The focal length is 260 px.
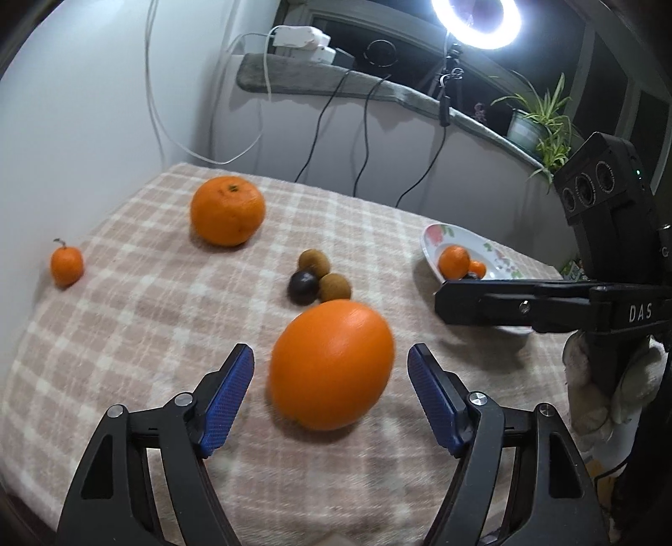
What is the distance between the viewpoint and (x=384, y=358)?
4.79 inches

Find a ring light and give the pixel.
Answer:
[476, 20]

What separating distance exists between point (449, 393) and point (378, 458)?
8.5 centimetres

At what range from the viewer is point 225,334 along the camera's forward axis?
0.162 metres

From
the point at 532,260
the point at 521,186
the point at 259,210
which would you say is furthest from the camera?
the point at 521,186

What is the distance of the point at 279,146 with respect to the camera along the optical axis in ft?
1.566

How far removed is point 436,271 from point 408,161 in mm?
372

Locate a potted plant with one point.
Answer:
(533, 122)

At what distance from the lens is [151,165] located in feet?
0.912

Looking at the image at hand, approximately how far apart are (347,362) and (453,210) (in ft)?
1.914

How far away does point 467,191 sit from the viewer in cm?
53.2

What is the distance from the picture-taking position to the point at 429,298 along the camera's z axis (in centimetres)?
24.9

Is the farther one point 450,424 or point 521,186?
point 521,186

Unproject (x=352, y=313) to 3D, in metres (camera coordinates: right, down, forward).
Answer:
(0.011, 0.018, 0.129)

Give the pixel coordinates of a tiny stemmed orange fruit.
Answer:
(67, 265)

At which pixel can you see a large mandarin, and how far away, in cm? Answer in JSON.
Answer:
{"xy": [228, 210], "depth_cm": 19.9}

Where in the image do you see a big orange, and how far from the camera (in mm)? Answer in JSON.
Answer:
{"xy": [332, 370], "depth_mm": 108}

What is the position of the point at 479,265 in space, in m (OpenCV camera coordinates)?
(0.178, -0.016, 0.273)

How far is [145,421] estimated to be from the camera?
2.39 inches

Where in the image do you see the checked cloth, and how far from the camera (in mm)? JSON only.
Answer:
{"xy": [147, 335], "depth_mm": 140}

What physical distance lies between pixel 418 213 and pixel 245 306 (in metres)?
0.515

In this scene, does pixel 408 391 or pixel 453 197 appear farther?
pixel 453 197

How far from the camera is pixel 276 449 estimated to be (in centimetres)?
11.7
